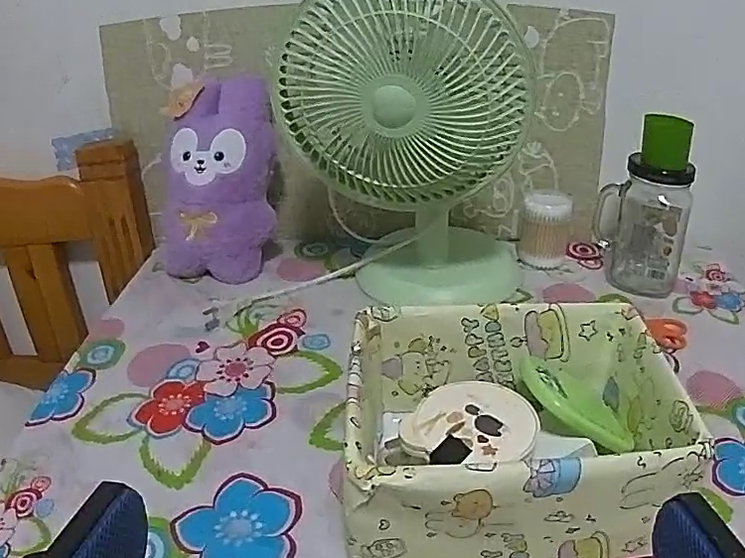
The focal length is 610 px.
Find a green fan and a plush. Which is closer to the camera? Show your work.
Green fan: pixel (402, 74), depth ≈ 43.8 cm
Plush: pixel (221, 150), depth ≈ 61.4 cm
Compare the depths: 43.8 < 61.4
Closer: green fan
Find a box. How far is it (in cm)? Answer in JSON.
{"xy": [475, 518], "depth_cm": 29.8}
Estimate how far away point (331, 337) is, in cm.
56.2
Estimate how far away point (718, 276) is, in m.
0.656
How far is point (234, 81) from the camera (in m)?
0.633
